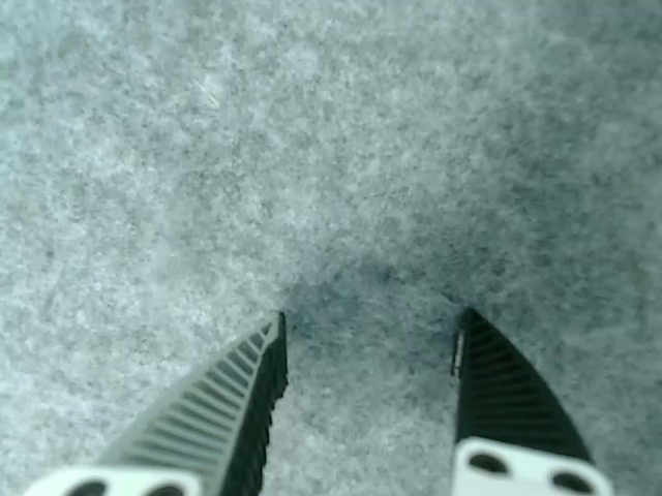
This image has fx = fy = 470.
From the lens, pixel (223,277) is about 12.2 cm away.
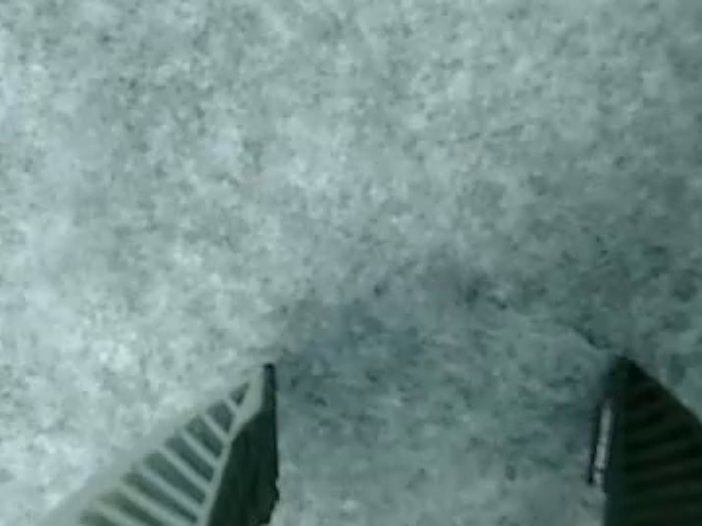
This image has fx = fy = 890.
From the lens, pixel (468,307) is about 12.0 cm away.
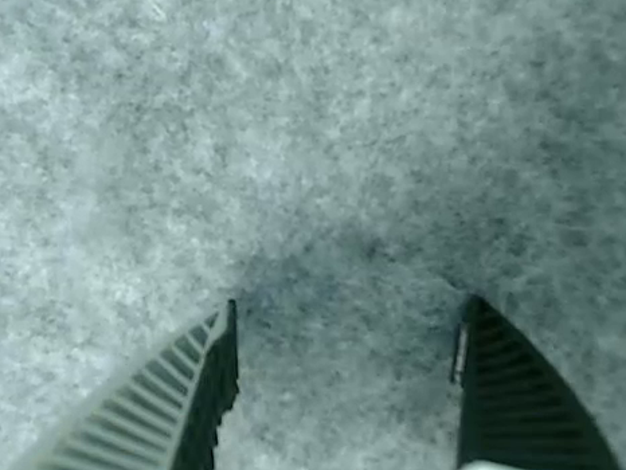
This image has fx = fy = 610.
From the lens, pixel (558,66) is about 10.9 cm away.
